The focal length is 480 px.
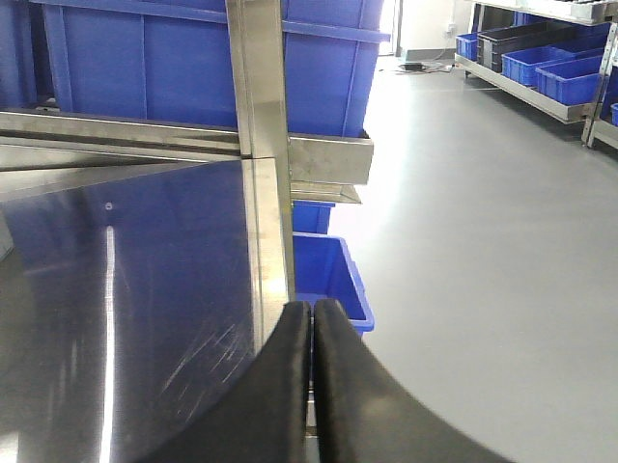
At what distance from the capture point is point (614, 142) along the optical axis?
102.21 inches

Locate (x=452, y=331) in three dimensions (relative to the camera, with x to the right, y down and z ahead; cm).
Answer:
(43.6, 35.0, 143.8)

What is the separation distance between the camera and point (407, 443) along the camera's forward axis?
2.40 inches

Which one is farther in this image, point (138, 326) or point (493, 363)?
point (493, 363)

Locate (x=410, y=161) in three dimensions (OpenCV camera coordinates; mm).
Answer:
(578, -298, 2657)

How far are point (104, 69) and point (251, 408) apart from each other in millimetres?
687

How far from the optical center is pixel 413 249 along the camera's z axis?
185.5 cm

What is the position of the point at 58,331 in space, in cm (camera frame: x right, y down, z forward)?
(-17.6, 8.3, 34.1)

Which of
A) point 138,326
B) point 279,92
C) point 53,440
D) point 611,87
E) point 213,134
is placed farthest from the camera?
point 611,87

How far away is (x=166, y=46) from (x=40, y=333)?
17.25 inches

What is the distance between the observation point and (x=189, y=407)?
283 mm

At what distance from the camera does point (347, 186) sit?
0.75 meters

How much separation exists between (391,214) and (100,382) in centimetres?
188.5

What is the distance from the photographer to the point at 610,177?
7.952 ft

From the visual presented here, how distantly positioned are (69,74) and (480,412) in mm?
1133

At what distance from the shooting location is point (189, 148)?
2.156 feet

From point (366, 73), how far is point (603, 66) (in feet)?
8.41

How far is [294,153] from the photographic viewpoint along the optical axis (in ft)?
2.28

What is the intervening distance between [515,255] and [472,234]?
0.19m

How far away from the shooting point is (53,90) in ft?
2.38

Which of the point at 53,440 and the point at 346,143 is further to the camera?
the point at 346,143

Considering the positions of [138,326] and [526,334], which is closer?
[138,326]

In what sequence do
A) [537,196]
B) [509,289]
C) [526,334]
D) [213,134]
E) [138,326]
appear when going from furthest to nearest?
[537,196], [509,289], [526,334], [213,134], [138,326]
